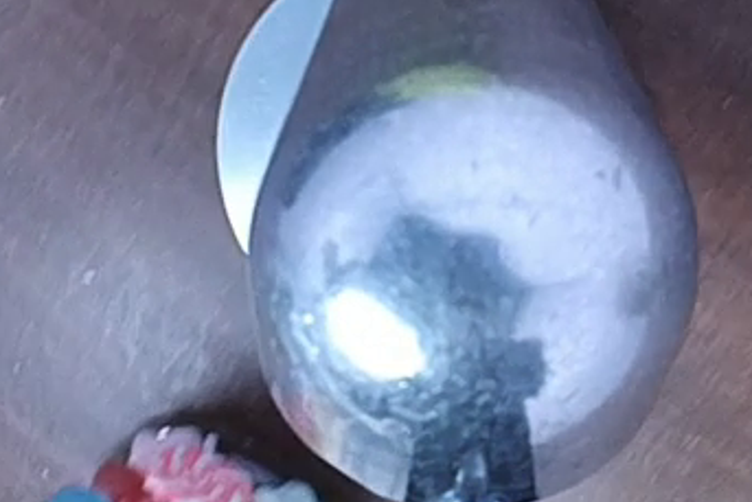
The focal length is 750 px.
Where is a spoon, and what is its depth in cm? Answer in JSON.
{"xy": [474, 218], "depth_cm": 7.4}
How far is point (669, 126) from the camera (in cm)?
14.8
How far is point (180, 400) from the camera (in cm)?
17.4
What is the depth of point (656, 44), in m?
0.148
